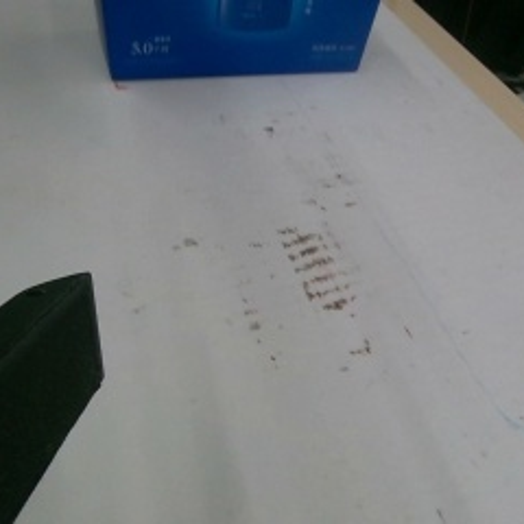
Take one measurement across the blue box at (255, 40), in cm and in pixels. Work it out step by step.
Real size ≈ 24.1 cm
Edges: (105, 40), (365, 40)
Size in the image = 365 - 105 = 260 px
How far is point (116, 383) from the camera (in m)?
0.25
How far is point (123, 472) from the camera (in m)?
0.22
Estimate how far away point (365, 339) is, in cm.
28.8
